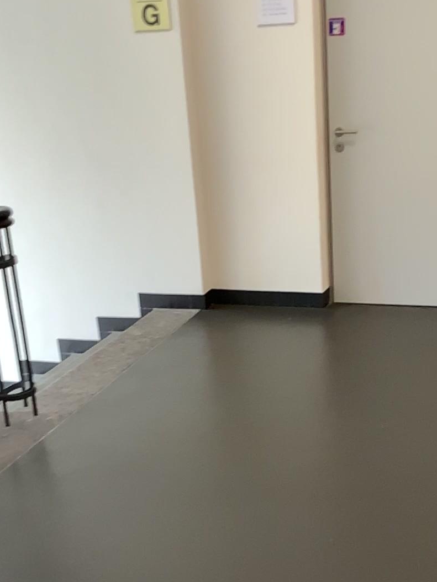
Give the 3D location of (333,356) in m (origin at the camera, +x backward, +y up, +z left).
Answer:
(-4.35, -0.33, -0.58)

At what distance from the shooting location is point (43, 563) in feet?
9.08

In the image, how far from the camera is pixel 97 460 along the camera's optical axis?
3477mm

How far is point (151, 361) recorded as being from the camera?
4.51 meters

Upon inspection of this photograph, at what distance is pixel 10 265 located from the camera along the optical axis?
12.6 feet

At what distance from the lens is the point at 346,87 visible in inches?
193

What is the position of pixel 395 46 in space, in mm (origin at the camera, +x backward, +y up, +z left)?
(-4750, 1316, -956)

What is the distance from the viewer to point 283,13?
4.78 m

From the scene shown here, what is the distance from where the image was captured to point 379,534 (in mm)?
2771

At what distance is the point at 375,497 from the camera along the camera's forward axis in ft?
9.87

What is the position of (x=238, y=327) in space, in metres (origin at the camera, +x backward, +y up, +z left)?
(-4.91, -0.21, -0.11)

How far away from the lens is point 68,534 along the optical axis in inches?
116
